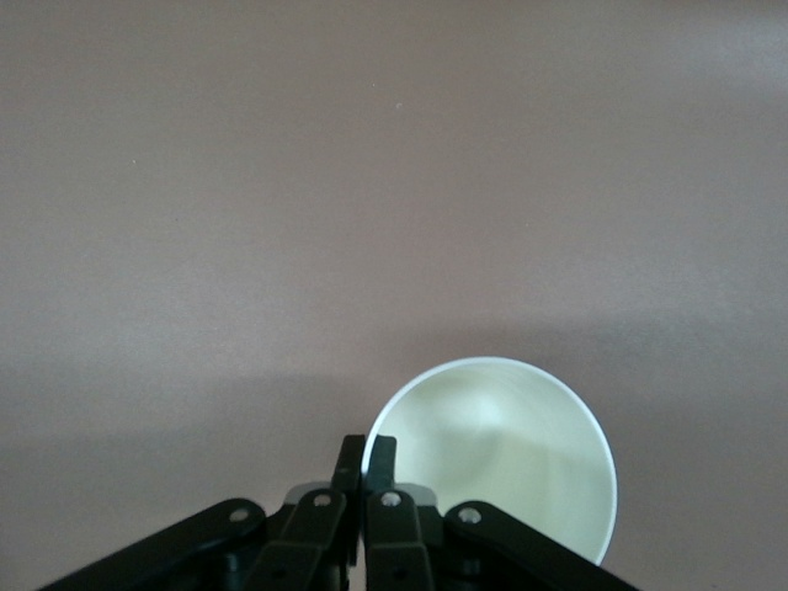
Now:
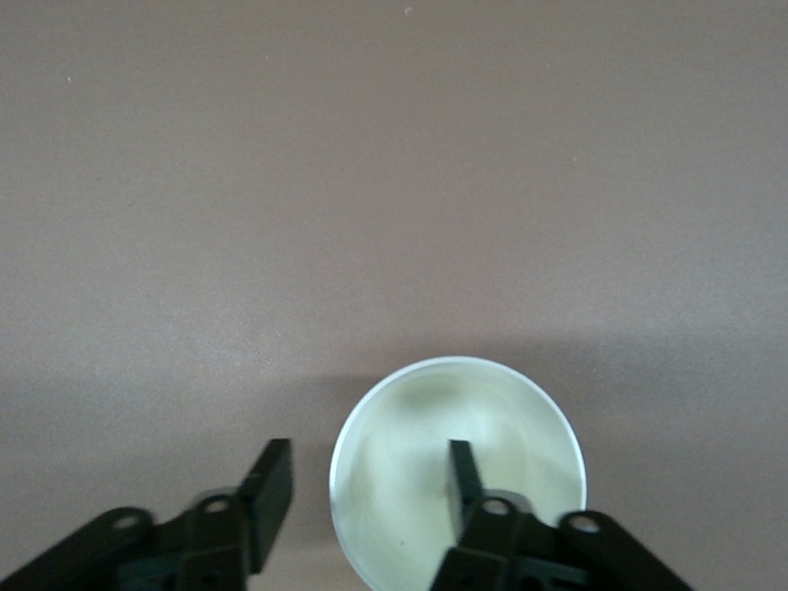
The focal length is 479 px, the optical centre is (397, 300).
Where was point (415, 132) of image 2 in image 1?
[404, 203]
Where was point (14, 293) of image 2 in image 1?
[98, 330]
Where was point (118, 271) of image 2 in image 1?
[177, 313]
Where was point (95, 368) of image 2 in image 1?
[161, 387]
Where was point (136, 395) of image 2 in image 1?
[193, 408]
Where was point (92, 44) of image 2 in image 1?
[151, 133]
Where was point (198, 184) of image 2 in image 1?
[236, 244]
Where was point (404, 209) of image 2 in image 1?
[395, 264]
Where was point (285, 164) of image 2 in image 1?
[303, 229]
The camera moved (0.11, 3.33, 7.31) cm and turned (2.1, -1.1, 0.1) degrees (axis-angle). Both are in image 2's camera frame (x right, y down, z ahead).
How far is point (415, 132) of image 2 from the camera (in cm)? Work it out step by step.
In image 1: (404, 203)
Lens distortion: small
With the camera's turn undone = (404, 203) rotated by (-2.1, 1.1, -0.1) degrees = (413, 221)
Parallax in y = 221 - 132 = 89 px
Pixels from centre = 221 - 300 = -79 px
Depth = (focal length * move down - pixels from centre * move ahead) / parallax = (479 * 3.33 - (-79) * 7.31) / 89 = (1595.07 - (-577.49)) / 89 = 2172.56 / 89 = 24.4 cm
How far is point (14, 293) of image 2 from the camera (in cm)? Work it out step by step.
In image 1: (98, 330)
Lens distortion: small
With the camera's turn undone = (98, 330) rotated by (-2.1, 1.1, -0.1) degrees = (110, 348)
Parallax in x = 110 - 14 = 96 px
Pixels from centre = 110 - 397 = -287 px
Depth = (focal length * move right - pixels from centre * move ahead) / parallax = (479 * 0.11 - (-287) * 7.31) / 96 = (52.69 - (-2097.97)) / 96 = 2150.66 / 96 = 22.4 cm
